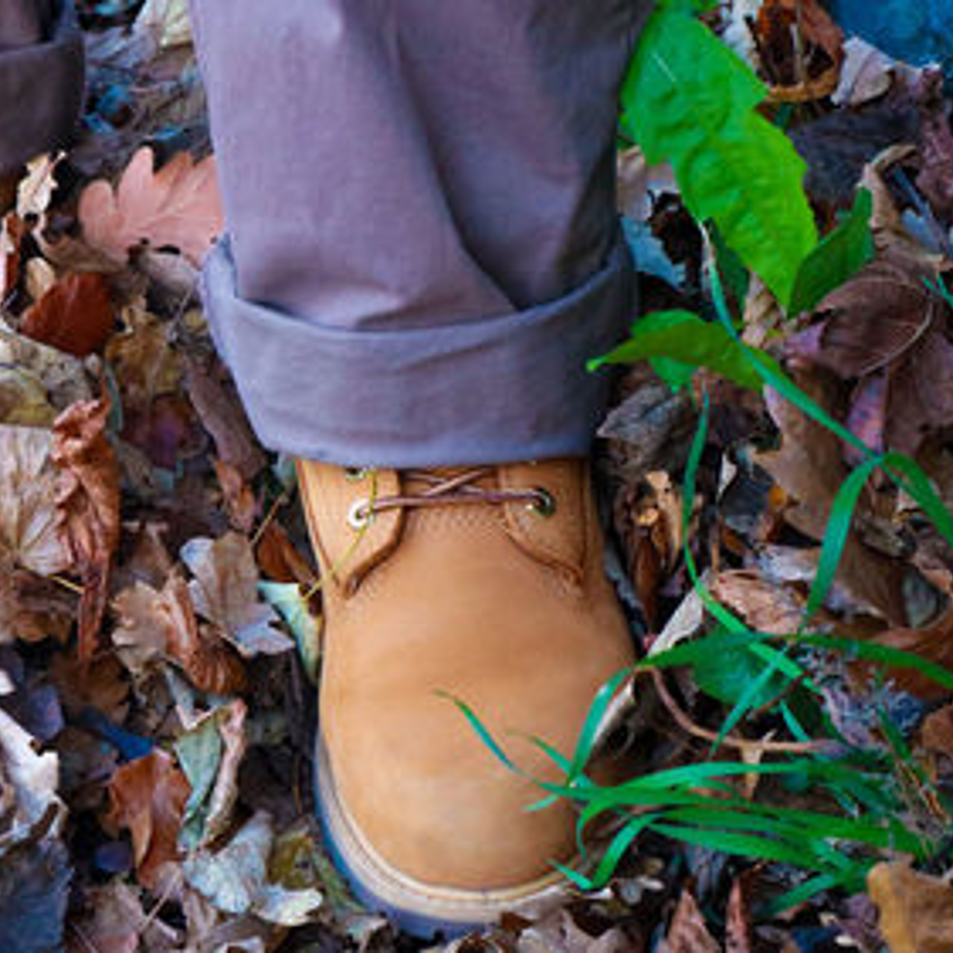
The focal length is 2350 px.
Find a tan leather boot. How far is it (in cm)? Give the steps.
Pixel: (469, 642)
Opposite edges: (439, 930), (469, 469)
Apparent size = sqrt((469 - 439)^2 + (930 - 469)^2) = 462 px
Real size: about 16.4 cm
Distance = focal length * real size / apparent size = 2350 * 16.4 / 462 = 83.4 cm
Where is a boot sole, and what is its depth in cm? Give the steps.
Pixel: (415, 893)
Opposite edges: (323, 835), (534, 917)
Apparent size = sqrt((534 - 323)^2 + (917 - 835)^2) = 226 px
Real size: about 7.8 cm
Distance = focal length * real size / apparent size = 2350 * 7.8 / 226 = 81.1 cm
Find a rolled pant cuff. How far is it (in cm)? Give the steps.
Pixel: (425, 378)
Opposite edges: (235, 378), (601, 374)
Apparent size = sqrt((601 - 235)^2 + (378 - 374)^2) = 366 px
Real size: about 12.8 cm
Distance = focal length * real size / apparent size = 2350 * 12.8 / 366 = 82.2 cm
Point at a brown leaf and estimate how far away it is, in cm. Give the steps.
Pixel: (89, 507)
Opposite edges: (83, 401), (93, 652)
Apparent size = sqrt((93 - 83)^2 + (652 - 401)^2) = 251 px
Real size: about 9.6 cm
Distance = focal length * real size / apparent size = 2350 * 9.6 / 251 = 89.9 cm
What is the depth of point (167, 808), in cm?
84.0
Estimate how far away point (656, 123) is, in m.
0.778
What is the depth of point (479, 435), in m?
0.826
